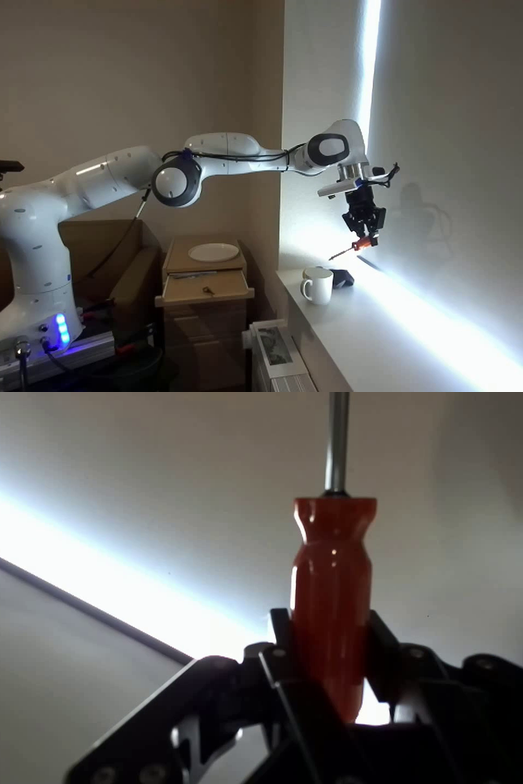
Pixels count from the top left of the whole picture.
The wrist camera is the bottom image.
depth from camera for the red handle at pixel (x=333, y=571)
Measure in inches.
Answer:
5.9 in.
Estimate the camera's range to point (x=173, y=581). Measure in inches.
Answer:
I'd say 18.2 in.
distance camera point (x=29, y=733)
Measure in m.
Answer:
Estimated at 0.366 m.
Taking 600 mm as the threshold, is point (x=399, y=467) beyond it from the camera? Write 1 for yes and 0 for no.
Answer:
0
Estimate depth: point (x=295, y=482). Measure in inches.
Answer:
Estimated at 15.2 in.
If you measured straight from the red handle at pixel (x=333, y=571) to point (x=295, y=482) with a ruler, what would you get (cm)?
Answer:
25.5 cm
